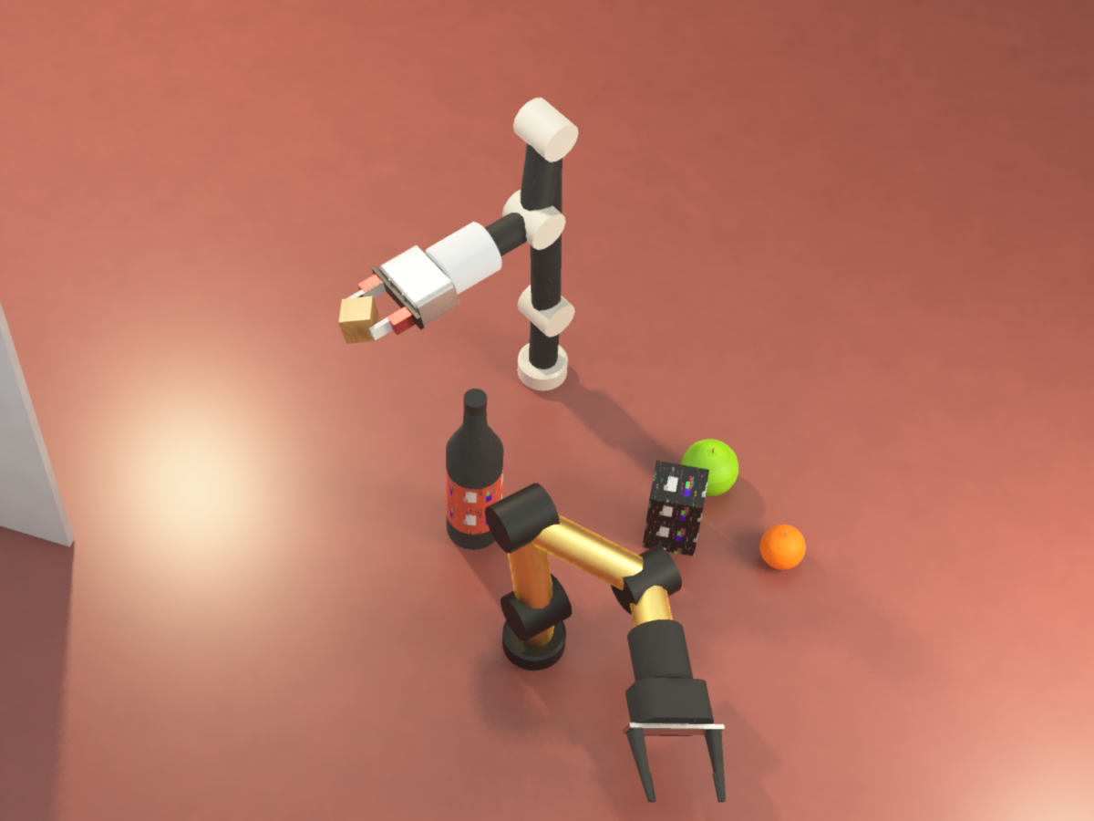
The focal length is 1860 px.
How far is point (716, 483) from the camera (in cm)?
258.4
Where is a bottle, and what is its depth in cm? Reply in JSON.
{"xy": [472, 474], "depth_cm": 241.8}
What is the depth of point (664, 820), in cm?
234.2
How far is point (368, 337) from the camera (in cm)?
231.5
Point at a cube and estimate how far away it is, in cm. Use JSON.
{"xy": [358, 318], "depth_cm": 229.4}
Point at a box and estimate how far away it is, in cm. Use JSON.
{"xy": [676, 507], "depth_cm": 248.5}
